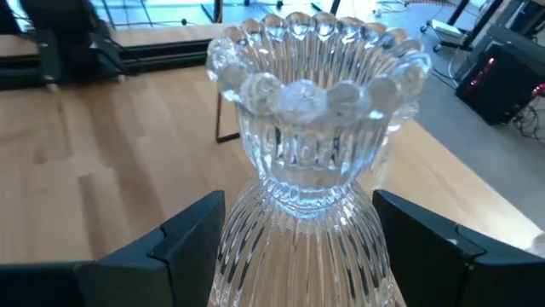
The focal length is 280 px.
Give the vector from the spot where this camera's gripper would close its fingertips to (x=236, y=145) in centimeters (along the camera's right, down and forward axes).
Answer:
(-8.0, -3.3, 36.5)

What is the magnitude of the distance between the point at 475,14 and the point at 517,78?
4.689ft

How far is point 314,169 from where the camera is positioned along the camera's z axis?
8.3cm

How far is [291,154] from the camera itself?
80mm

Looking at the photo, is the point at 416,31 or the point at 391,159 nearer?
the point at 391,159

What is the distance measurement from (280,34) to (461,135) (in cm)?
231.9

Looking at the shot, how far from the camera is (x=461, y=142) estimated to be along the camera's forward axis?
1939 mm

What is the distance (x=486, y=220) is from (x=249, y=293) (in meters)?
0.536

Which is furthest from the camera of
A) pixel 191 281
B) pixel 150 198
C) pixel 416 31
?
pixel 416 31

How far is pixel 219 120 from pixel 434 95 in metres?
2.337

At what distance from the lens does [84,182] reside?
0.375m

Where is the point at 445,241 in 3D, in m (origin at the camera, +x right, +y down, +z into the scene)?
(0.040, 0.021, 0.066)

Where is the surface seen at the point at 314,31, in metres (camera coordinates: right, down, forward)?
(0.015, -0.049, 0.110)

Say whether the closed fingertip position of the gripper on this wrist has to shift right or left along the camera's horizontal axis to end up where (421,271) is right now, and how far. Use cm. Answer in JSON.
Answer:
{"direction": "right", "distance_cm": 2.9}

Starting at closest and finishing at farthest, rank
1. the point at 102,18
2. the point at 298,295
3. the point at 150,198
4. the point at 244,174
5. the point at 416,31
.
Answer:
the point at 298,295, the point at 150,198, the point at 244,174, the point at 102,18, the point at 416,31

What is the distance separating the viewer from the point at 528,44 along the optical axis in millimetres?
1959

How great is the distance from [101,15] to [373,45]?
0.594 m

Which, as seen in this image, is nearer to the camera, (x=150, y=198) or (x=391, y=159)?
(x=150, y=198)

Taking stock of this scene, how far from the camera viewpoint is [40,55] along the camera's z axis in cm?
48.7

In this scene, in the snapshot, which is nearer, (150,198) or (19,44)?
(150,198)

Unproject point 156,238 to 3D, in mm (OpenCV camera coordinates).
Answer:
(-30, 21, 67)

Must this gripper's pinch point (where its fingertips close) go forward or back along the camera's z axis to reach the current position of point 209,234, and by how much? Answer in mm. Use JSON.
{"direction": "back", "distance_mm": 25}

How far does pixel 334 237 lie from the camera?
9.5 centimetres

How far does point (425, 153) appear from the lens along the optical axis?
56.0cm

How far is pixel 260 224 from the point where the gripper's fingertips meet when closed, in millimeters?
21

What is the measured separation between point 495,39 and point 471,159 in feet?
3.379

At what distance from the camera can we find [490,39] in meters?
2.173
